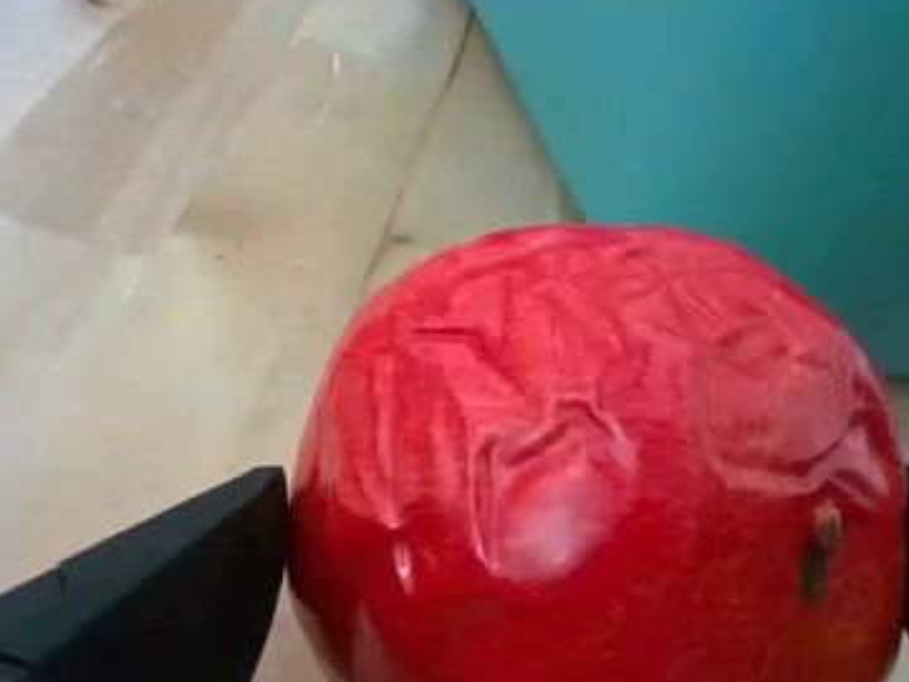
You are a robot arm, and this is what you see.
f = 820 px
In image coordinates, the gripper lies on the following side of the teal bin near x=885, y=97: left.
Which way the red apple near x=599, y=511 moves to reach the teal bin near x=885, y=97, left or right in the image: right.
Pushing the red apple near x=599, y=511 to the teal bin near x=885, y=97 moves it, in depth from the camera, farther
